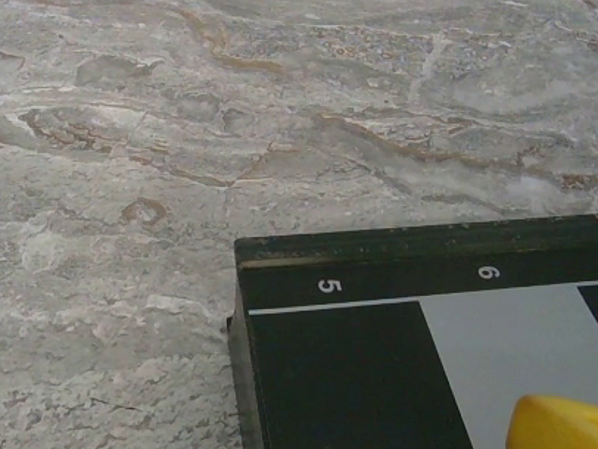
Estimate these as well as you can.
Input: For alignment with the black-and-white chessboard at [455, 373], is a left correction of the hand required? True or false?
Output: false
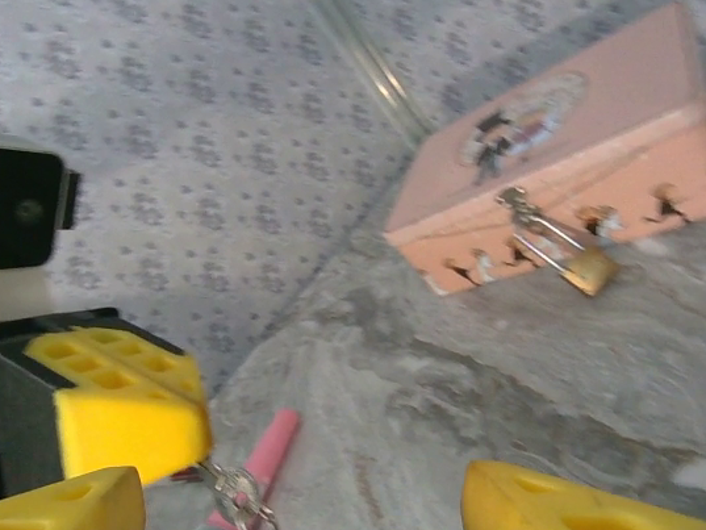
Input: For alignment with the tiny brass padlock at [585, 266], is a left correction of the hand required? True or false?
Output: false
